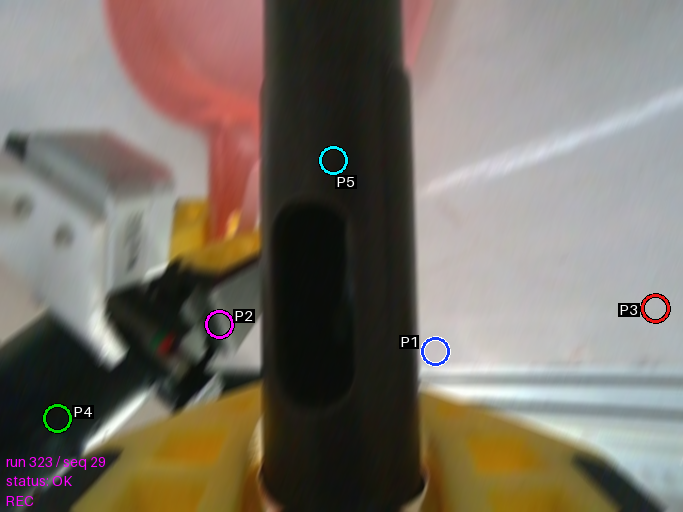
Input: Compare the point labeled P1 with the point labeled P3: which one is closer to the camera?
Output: point labeled P3
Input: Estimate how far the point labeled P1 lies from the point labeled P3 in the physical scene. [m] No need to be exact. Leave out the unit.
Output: 0.13
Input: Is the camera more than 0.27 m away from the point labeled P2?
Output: No
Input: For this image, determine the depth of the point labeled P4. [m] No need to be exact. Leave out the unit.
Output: 0.15
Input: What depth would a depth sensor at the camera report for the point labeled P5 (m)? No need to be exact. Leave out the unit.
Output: 0.06
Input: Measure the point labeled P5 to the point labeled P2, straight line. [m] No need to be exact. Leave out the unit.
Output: 0.14
